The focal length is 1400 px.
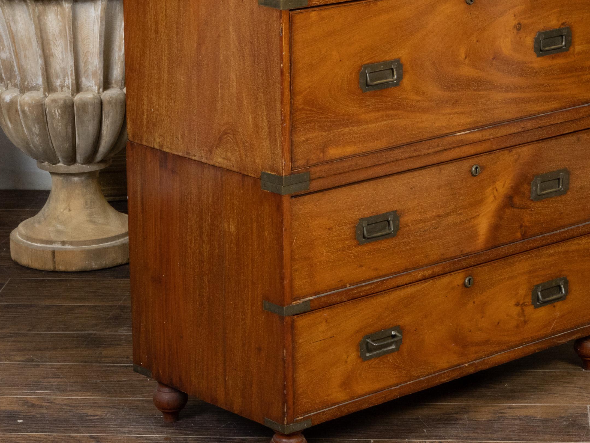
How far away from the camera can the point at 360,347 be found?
2.76 m

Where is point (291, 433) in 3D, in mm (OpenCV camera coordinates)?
(-6, 416, 2774)

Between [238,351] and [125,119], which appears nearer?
[238,351]

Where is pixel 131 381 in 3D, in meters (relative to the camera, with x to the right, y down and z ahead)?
(-0.37, 0.36, 3.21)

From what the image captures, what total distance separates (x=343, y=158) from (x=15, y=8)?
1.41 metres

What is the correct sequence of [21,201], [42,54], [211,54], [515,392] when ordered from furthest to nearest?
[21,201], [42,54], [515,392], [211,54]

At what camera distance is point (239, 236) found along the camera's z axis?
267cm

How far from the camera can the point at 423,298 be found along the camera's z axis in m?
2.83

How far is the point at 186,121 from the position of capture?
271 cm

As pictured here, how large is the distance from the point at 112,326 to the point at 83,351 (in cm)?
17

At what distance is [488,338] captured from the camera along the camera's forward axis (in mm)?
2971

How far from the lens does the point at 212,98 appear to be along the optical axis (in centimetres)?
264

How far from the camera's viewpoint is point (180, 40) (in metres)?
2.68

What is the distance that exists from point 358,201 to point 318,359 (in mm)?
313

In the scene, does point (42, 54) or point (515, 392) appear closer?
point (515, 392)

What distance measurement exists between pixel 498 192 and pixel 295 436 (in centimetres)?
65

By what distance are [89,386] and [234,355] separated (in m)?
0.55

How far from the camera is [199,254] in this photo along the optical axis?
2778 mm

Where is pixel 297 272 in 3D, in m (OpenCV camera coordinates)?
(0.00, 0.10, 2.61)

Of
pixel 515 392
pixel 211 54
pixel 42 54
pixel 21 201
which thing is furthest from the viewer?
pixel 21 201

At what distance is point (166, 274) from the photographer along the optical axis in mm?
2869

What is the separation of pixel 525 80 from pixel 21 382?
4.33 ft

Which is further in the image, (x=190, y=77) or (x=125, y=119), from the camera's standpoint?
(x=125, y=119)
